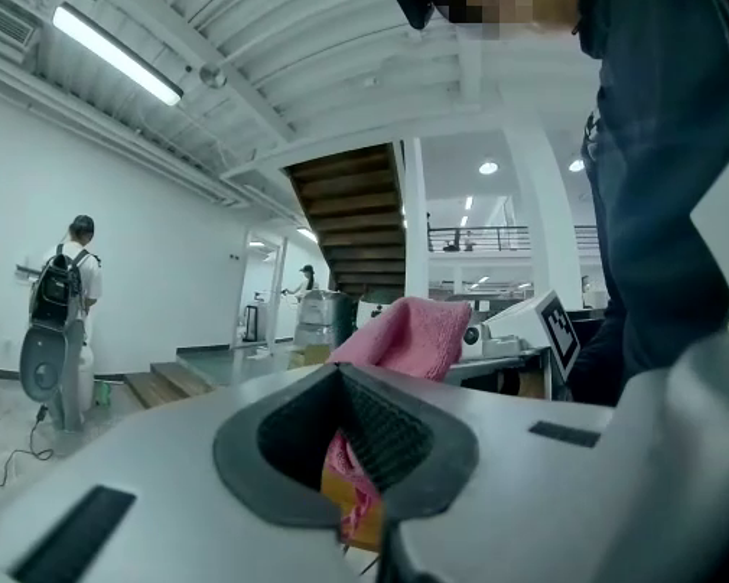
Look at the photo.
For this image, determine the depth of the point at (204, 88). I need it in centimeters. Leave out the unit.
105.7
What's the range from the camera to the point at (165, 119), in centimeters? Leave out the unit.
123.8
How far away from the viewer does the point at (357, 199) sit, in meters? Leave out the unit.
2.540
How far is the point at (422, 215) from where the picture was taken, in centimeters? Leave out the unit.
160.8
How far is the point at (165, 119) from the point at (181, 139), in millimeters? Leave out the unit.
351
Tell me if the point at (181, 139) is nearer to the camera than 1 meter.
nope
